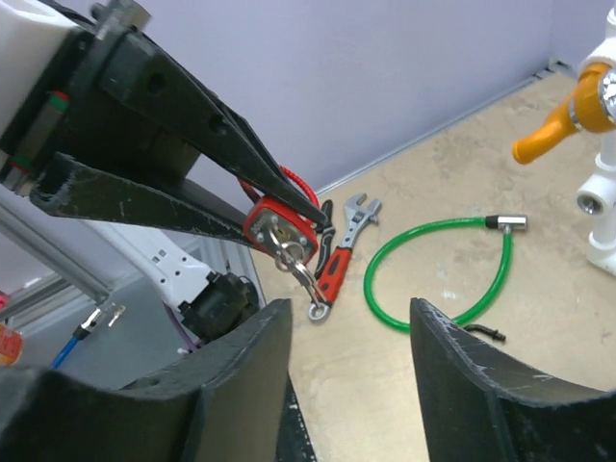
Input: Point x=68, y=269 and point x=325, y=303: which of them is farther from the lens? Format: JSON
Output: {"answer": "point x=68, y=269"}
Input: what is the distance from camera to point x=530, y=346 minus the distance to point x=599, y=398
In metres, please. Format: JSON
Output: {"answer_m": 0.437}
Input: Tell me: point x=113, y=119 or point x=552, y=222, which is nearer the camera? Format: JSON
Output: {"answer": "point x=113, y=119"}
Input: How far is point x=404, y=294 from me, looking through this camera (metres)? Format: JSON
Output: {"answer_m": 0.592}
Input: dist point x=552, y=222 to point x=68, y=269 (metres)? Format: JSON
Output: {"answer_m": 0.812}
